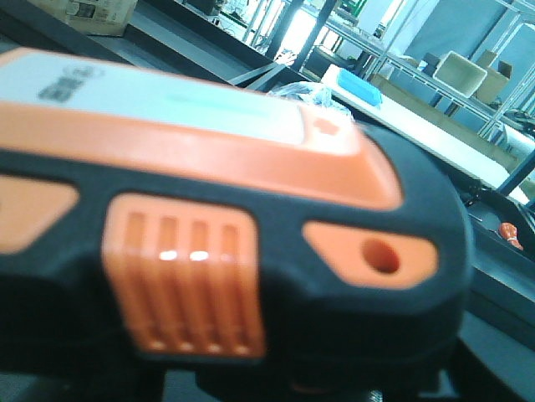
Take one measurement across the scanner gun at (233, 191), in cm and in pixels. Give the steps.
True span ≈ 5.5 cm
Edge pixels: (223, 373), (240, 89)
Apparent span = sqrt((240 - 223)^2 + (373 - 89)^2) = 285 px
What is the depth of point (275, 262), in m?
0.055
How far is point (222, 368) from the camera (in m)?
0.066
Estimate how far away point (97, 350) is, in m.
0.061
